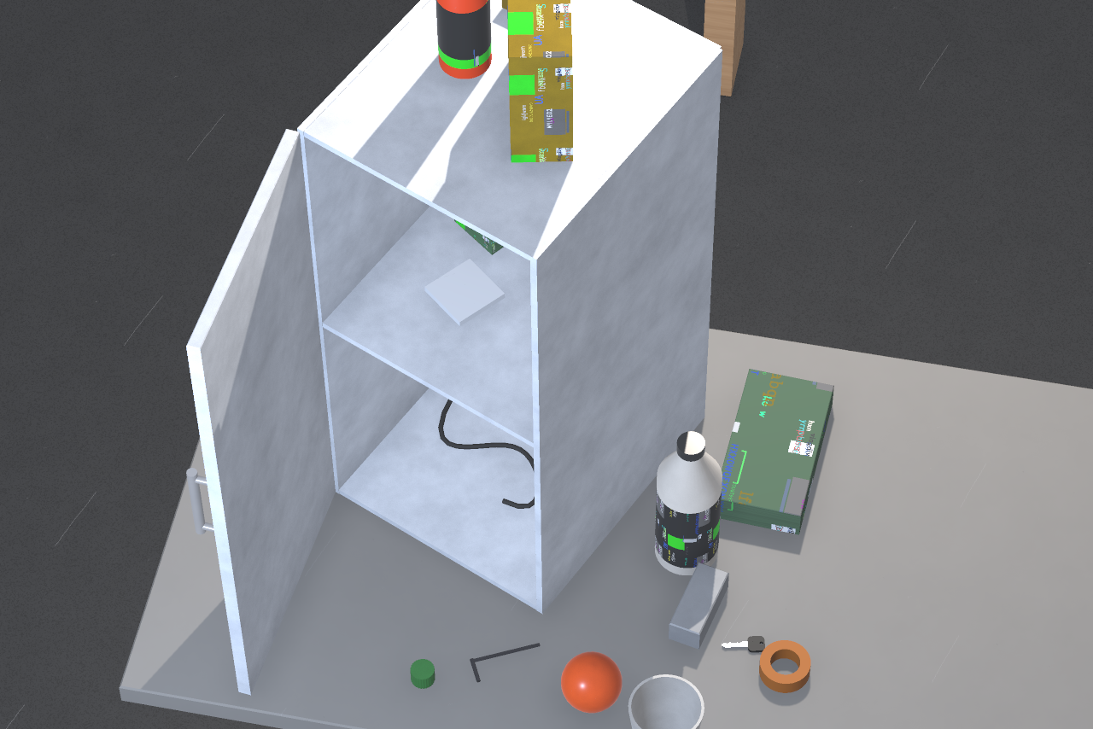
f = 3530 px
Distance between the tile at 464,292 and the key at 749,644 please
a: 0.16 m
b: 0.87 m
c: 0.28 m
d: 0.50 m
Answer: d
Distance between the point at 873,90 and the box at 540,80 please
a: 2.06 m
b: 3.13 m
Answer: a
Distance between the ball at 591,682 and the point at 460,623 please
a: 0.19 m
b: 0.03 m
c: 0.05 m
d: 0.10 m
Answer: a
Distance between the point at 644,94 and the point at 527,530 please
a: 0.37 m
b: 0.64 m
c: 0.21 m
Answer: b
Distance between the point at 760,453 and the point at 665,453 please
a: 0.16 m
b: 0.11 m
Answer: b
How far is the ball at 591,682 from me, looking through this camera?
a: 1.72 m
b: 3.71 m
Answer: b
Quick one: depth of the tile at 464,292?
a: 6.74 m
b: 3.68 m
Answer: b
